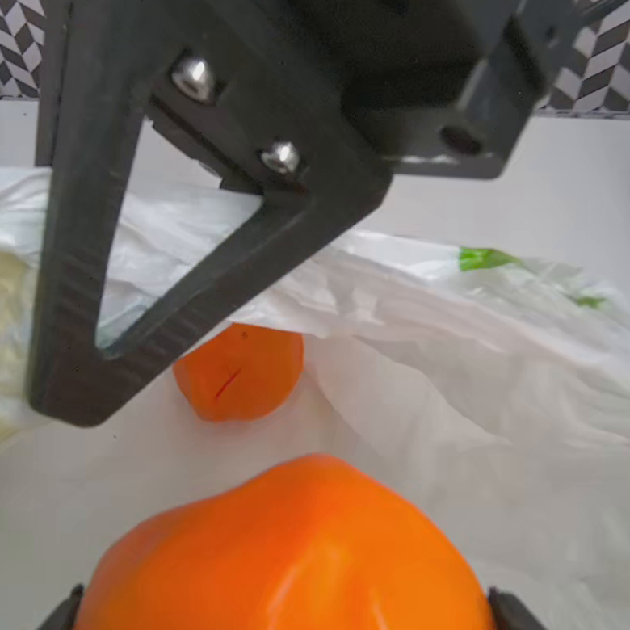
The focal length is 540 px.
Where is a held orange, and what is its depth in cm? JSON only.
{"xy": [287, 604], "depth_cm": 6.8}
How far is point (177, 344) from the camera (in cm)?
10.7
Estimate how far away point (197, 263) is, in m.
0.110
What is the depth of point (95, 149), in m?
0.087
